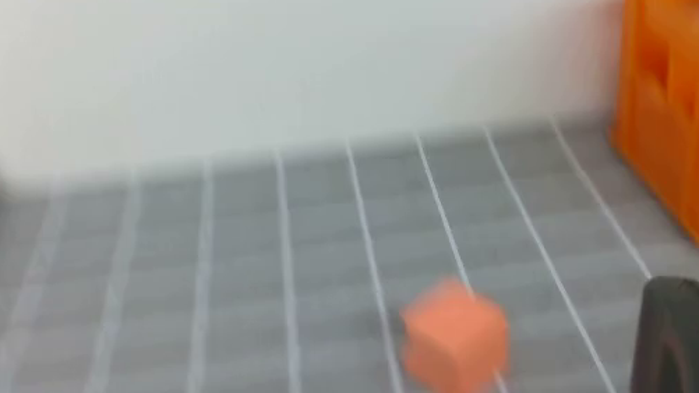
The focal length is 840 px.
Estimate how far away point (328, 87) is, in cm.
57.4
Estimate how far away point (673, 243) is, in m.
0.485
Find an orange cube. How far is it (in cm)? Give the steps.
Location: (458, 336)
Endpoints: (416, 378), (491, 303)
Size in the image = sqrt((491 - 416)**2 + (378 - 303)**2) = 106 px
Actual size ~ 5.1 cm
Depth = focal length * actual size / size in the image = 840 * 5.1 / 106 = 40.4 cm
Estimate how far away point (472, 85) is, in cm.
58.9
